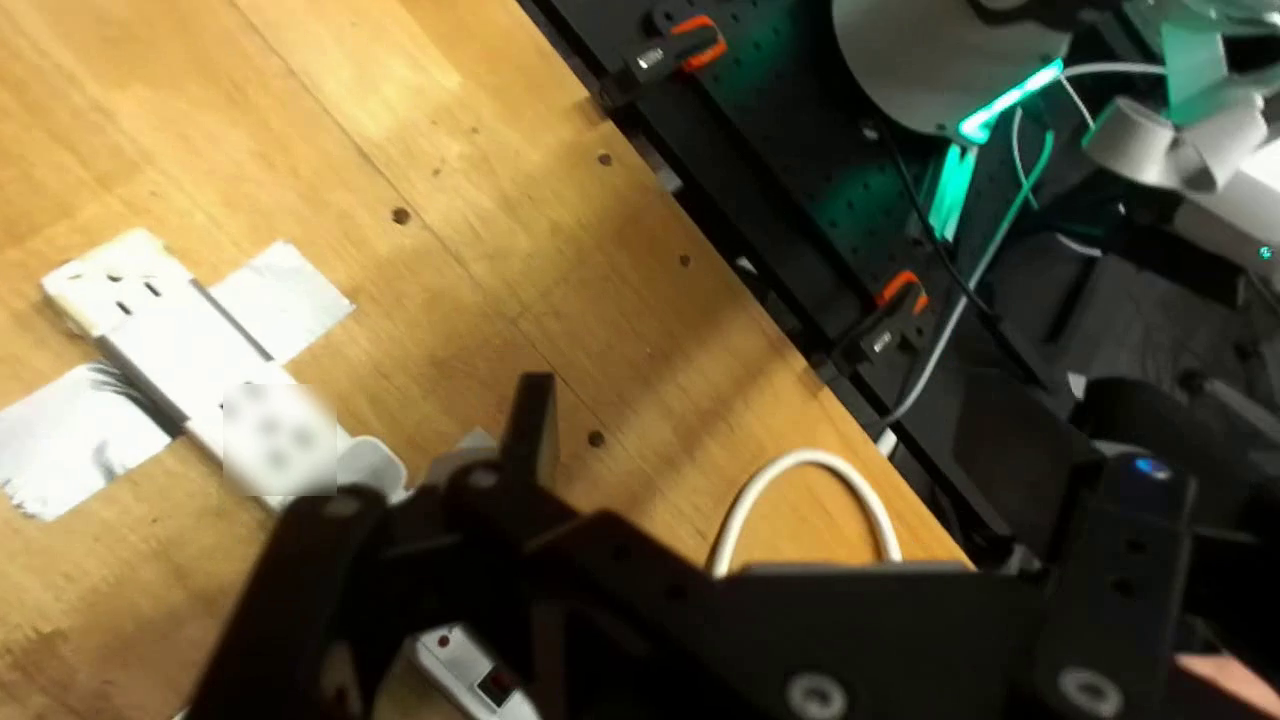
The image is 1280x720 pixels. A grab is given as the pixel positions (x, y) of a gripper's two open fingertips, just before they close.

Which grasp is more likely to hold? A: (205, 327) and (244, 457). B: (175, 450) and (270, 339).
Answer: B

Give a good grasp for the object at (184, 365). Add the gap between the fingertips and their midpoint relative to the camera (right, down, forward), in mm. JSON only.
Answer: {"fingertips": [[159, 448], [289, 349]], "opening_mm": 66, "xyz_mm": [-185, 14, 327]}

